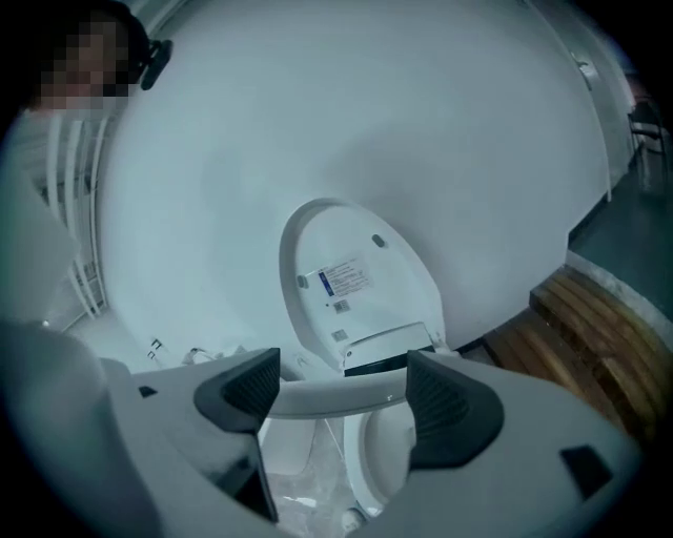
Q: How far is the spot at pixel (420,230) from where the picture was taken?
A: The range from the camera to the spot at pixel (420,230) is 18.2 inches.
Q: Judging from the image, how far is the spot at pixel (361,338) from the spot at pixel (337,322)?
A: The real-world distance between the spot at pixel (361,338) and the spot at pixel (337,322) is approximately 3.9 inches.
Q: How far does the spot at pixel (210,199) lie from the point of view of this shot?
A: The range from the camera to the spot at pixel (210,199) is 18.8 inches.
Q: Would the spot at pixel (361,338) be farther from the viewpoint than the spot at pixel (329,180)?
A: yes
